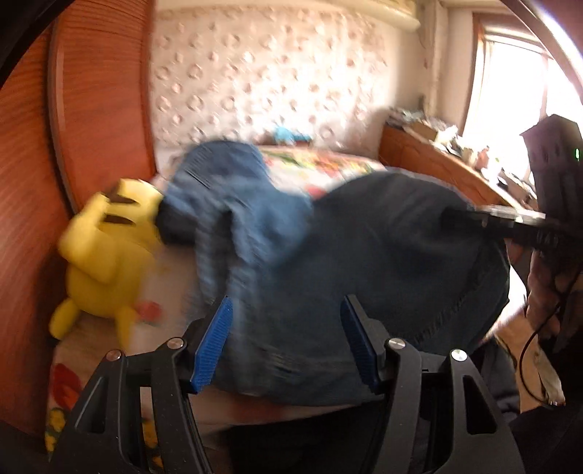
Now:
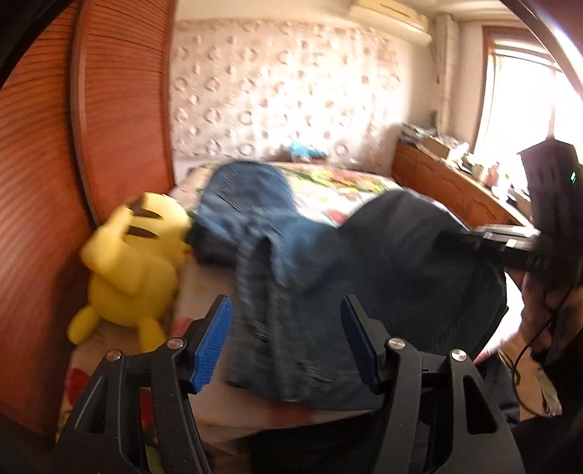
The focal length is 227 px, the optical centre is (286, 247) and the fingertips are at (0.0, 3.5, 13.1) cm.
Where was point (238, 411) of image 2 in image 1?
[198, 404]
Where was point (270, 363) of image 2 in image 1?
[228, 349]
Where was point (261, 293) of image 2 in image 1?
[223, 270]
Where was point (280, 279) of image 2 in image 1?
[243, 254]
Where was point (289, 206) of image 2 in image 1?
[261, 181]
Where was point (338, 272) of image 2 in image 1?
[316, 249]
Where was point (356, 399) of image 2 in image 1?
[332, 392]
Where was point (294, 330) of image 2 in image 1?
[258, 311]
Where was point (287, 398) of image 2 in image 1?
[245, 390]
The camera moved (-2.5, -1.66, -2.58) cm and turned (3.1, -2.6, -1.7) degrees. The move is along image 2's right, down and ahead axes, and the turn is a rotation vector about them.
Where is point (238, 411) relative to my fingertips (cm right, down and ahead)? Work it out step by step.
Match in image 1: (198, 404)
Lens distortion: too large to triangulate
Depth by eye ~ 16.6 cm
Right of the camera ~ -4.4 cm
Down from the camera ~ 15.2 cm
Offset = (right, down, depth) - fingertips = (-4.4, 15.2, 16.6) - (0.0, 3.5, 13.1) = (-4.4, 11.7, 3.5) cm
Would the fingertips close on that exact spot? no
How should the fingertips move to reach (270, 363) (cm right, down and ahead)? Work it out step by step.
Match in image 1: (228, 349)
Lens distortion: too large to triangulate
Depth by eye ~ 17.9 cm
Right of the camera ~ -1.4 cm
Down from the camera ~ 10.1 cm
Offset = (right, down, depth) - fingertips = (-1.4, 10.1, 17.9) - (0.0, 3.5, 13.1) = (-1.4, 6.6, 4.8) cm
Would the fingertips close on that exact spot? no
